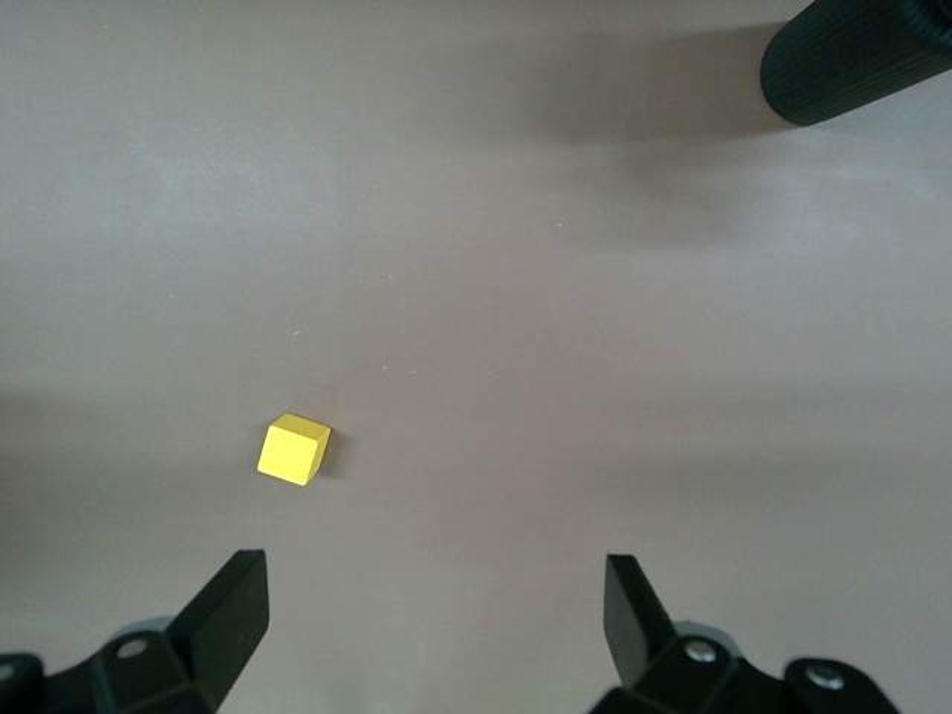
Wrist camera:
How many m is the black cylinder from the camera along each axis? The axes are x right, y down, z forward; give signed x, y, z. (0.263, -0.219, 0.407)
